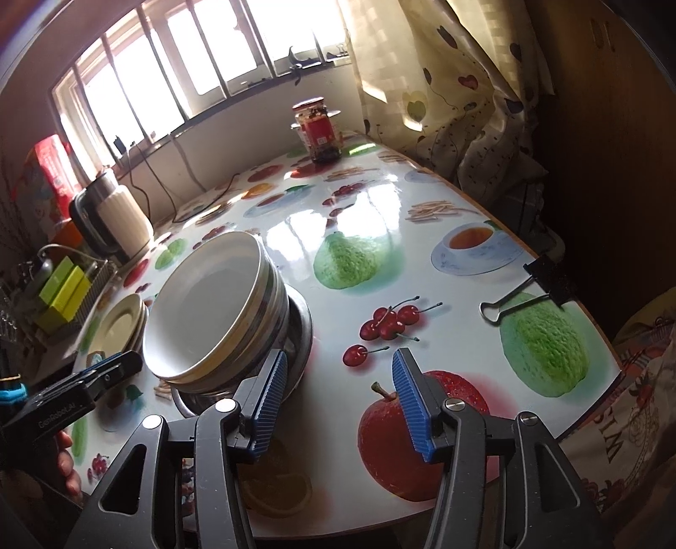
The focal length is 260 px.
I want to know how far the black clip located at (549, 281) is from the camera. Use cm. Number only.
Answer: 16.5
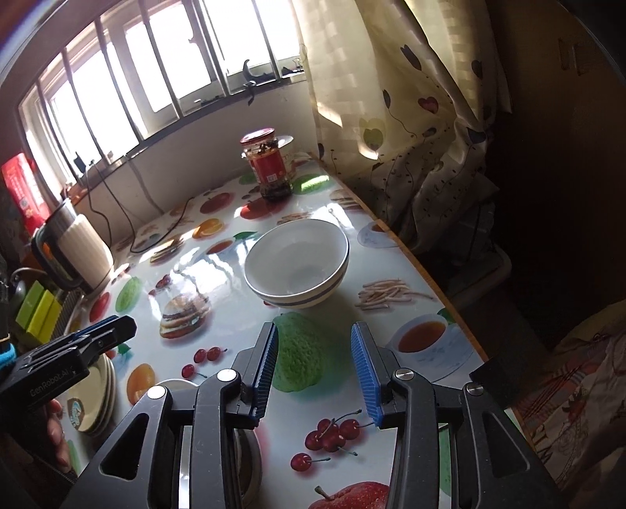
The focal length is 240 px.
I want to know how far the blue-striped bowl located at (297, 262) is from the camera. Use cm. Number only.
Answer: 27.5
